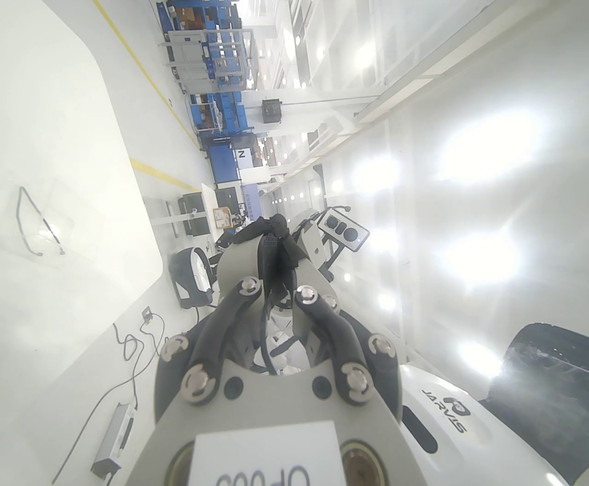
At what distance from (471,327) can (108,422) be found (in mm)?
3760

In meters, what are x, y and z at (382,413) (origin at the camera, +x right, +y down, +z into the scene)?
(0.028, 0.049, 0.059)

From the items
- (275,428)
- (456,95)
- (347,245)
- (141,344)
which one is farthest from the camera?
(456,95)

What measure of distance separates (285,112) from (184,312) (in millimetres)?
4443

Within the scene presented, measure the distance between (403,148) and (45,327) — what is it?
3.81m

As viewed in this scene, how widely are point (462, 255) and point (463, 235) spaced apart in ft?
0.78

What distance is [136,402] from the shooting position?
1.19m

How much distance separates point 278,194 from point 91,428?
6.98 m

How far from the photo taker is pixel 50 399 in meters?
0.80

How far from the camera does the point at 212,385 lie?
6.3 cm

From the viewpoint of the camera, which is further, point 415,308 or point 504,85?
point 415,308

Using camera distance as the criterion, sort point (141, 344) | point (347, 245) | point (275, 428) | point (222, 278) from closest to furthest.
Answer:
point (275, 428)
point (222, 278)
point (347, 245)
point (141, 344)

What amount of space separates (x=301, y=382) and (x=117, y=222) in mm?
494

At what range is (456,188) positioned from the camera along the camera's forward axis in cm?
238.5

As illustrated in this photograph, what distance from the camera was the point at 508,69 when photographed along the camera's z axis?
6.029 feet

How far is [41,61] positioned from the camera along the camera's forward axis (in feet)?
0.97

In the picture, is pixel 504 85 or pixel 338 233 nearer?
pixel 338 233

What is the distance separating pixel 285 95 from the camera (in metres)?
4.45

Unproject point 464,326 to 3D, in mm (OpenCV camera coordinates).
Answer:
(2483, 1162, 2806)

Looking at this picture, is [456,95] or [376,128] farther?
[376,128]

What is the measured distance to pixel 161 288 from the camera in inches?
70.83

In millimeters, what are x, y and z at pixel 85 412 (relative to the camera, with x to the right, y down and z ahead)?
(-885, 763, 917)

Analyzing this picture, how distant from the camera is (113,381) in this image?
3.594ft
